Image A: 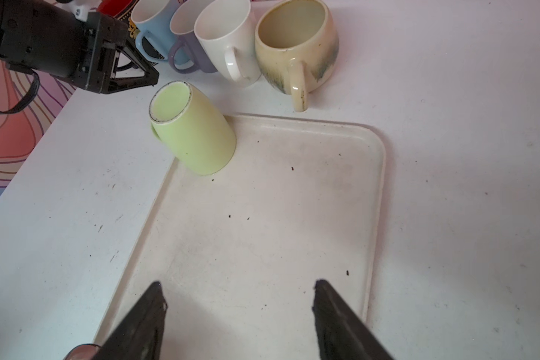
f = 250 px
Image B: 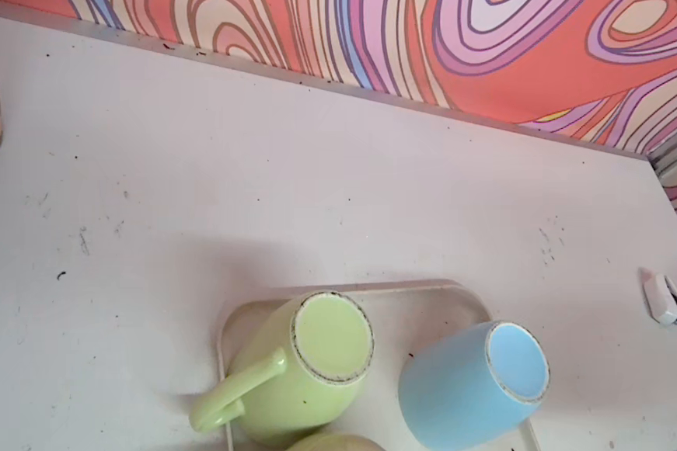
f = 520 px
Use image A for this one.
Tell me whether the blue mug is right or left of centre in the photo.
Left

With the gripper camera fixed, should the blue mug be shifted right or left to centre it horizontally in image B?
Left

